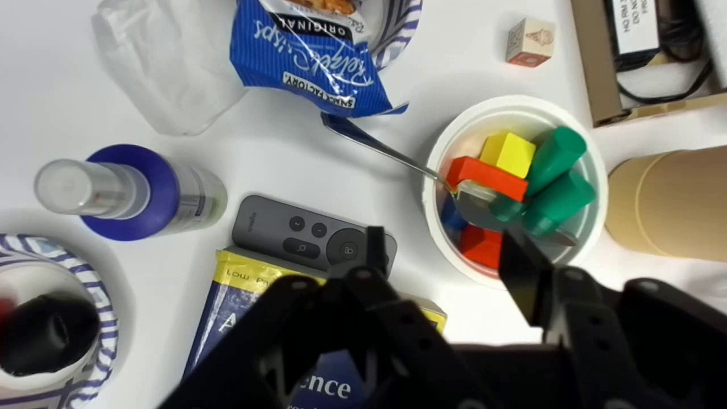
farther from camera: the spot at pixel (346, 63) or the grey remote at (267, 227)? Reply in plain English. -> The farther one is the grey remote at (267, 227).
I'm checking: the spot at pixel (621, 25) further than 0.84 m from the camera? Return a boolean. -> false
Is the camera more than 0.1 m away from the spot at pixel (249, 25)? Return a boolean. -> true
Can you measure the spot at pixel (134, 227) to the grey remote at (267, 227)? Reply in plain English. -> Approximately 0.145 m.
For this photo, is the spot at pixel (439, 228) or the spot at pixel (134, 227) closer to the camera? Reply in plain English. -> That would be the spot at pixel (134, 227).
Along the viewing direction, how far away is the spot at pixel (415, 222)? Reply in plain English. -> Somewhere near 0.378 m.
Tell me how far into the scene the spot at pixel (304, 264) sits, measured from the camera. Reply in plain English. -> It's 0.360 m away.
